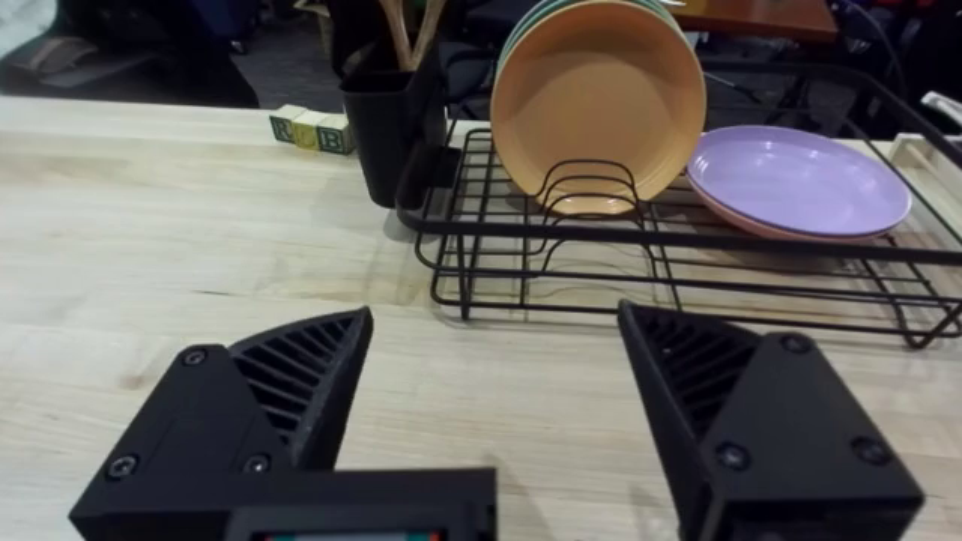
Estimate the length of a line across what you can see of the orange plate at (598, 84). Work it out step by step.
Physical size ~ 17.5 cm
Opposite edges: (492, 107), (705, 107)
Apparent size = 705 - 492 = 213 px
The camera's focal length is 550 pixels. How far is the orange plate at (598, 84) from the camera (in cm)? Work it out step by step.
Distance = focal length * physical size / apparent size = 550 * 17.5 / 213 = 45.2 cm
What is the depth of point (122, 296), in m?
0.413
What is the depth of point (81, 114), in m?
0.652
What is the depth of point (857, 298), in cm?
41.8
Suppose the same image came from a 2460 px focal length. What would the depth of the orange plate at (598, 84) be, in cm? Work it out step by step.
Distance = focal length * physical size / apparent size = 2460 * 17.5 / 213 = 202.1 cm
